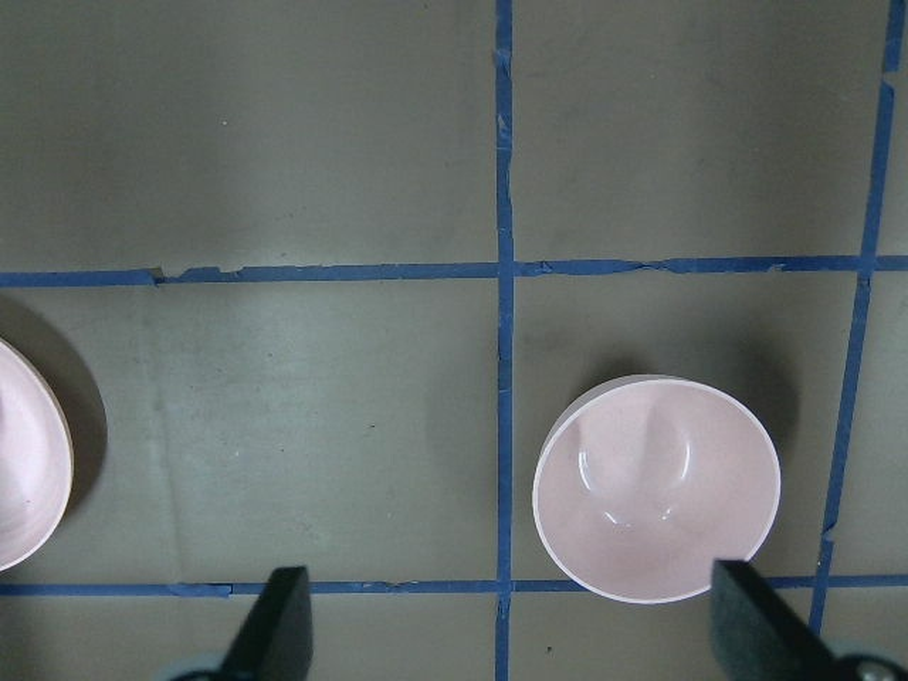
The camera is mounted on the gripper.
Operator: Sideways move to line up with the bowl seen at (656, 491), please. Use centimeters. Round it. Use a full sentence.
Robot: To line the gripper up with the bowl seen at (656, 491), it needs to move 13 centimeters right.
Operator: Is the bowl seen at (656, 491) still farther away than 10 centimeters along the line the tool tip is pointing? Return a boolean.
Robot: true
